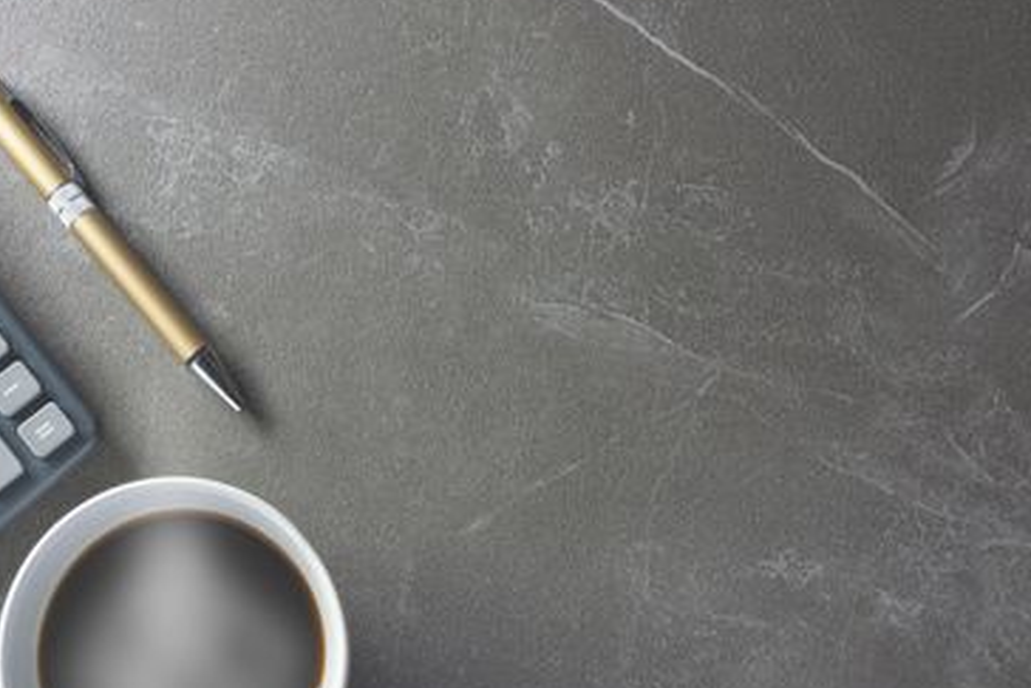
<question>width check, the pen barrel @ 140,284 vs 0.83 in: is it wider
Answer yes or no.</question>
<answer>No</answer>
<question>What's the camera's distance to the pen clip in inches?</question>
<answer>26.1 in</answer>
<question>Estimate the physical length of the pen barrel @ 140,284 from the picture. [inches]</question>
<answer>2.0 in</answer>
<question>Depth of the pen @ 89,222 from the viewer in inches?</question>
<answer>25.7 in</answer>
